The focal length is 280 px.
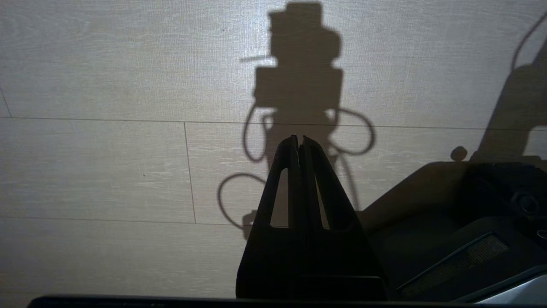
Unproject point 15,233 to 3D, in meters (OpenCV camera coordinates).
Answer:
(-0.518, 0.153, 0.550)

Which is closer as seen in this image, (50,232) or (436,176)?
(436,176)

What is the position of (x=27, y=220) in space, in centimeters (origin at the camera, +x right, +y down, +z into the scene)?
(-48.1, 12.3, 53.5)

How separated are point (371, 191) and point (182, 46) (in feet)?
1.26

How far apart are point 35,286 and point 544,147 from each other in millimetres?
1028

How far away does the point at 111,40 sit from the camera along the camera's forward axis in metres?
0.40

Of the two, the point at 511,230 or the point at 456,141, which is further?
the point at 456,141

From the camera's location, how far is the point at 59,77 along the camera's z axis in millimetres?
424

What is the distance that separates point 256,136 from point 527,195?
1.157 ft

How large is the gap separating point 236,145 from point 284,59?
0.15 meters

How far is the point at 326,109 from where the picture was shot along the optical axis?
431 mm

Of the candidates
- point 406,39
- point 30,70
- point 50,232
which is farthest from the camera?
point 50,232

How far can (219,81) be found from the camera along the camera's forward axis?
1.372ft

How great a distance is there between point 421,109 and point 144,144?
0.45 m

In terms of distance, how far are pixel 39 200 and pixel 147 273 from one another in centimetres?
24.8

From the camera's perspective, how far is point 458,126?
437mm

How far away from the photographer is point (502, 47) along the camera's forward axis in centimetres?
39.1

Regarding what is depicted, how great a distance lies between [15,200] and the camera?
1.698 feet

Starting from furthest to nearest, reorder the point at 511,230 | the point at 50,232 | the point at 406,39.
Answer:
the point at 50,232, the point at 406,39, the point at 511,230

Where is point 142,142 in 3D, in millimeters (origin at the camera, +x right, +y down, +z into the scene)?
(-218, -26, 460)

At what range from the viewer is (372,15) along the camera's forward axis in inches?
14.91

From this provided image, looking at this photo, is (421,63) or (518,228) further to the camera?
(421,63)

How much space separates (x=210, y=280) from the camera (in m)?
0.58
